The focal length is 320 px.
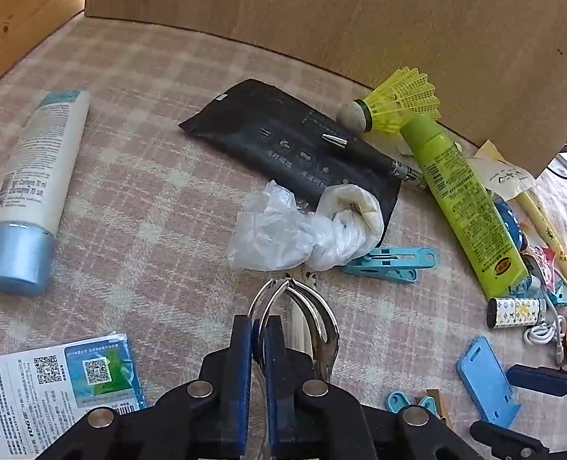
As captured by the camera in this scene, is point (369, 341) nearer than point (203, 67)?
Yes

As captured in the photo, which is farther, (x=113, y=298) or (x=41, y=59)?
(x=41, y=59)

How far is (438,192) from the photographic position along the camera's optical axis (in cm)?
21.1

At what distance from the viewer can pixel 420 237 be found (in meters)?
0.215

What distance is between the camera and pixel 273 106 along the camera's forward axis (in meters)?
0.216

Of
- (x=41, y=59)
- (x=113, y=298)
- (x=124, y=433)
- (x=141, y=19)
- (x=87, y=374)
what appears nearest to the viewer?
(x=124, y=433)

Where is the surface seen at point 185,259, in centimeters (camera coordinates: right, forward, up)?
(-5.1, 16.3, -1.5)

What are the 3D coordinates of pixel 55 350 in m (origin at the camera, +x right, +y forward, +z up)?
(-0.106, 0.115, -0.056)

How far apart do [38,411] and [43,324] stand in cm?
4.6

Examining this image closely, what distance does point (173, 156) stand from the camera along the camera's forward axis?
0.189 meters

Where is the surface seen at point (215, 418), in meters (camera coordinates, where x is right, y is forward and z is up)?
(-0.016, 0.066, -0.045)

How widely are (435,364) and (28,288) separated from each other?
9.19 inches

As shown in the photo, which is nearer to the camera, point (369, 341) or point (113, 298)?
point (113, 298)

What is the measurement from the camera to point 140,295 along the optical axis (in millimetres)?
147

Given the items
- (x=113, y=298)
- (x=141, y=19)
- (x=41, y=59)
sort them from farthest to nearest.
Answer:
(x=141, y=19) → (x=41, y=59) → (x=113, y=298)

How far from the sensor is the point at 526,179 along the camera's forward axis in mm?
232

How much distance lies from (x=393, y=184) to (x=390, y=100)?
0.065 meters

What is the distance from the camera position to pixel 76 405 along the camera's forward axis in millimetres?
108

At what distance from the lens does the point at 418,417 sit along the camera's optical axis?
0.062 meters

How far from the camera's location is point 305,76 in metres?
0.264

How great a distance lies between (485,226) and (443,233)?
0.035 metres

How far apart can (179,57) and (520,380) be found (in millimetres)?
373

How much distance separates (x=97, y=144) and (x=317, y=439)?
0.201 meters
